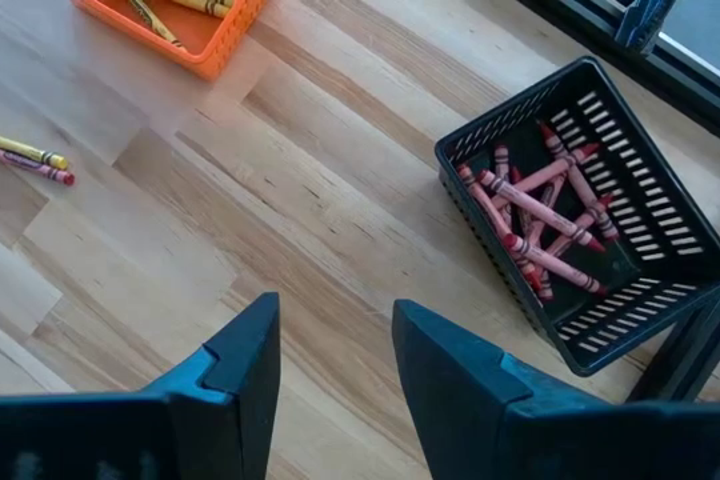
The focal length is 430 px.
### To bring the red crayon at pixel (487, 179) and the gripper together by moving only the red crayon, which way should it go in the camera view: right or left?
left

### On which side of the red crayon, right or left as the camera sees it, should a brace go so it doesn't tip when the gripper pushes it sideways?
right

